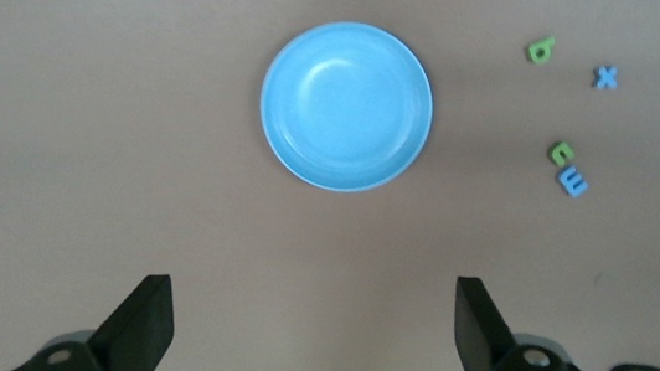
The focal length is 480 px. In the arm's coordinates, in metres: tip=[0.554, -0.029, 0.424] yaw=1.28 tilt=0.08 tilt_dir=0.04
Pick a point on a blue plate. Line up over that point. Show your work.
Blue plate: pixel (346, 108)
Spot straight below the gripper: (326, 118)
Error right in the picture ≈ 0.025 m
Error up in the picture ≈ 0.012 m
Picture right, in the arm's axes = (cos(yaw), sin(yaw)) = (cos(1.28), sin(1.28)) = (0.287, 0.958)
Picture up, in the arm's axes = (-sin(yaw), cos(yaw)) = (-0.958, 0.287)
Move = error right * picture right + error up * picture up = 0.025 * (0.287, 0.958) + 0.012 * (-0.958, 0.287) = (-0.004, 0.027) m
New position = tip + move = (0.554, -0.029) + (-0.004, 0.027) = (0.550, -0.002) m
Length of the move = sqrt((-0.004)^2 + 0.027^2) = 0.027 m
Lined up to begin with (within 0.02 m)? 0.027 >= 0.02, so no
